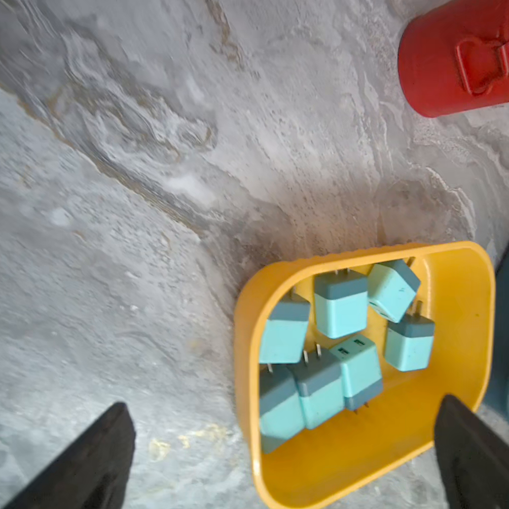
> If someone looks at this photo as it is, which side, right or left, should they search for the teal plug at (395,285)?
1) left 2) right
2)
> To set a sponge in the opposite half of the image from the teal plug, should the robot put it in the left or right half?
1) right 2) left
2)
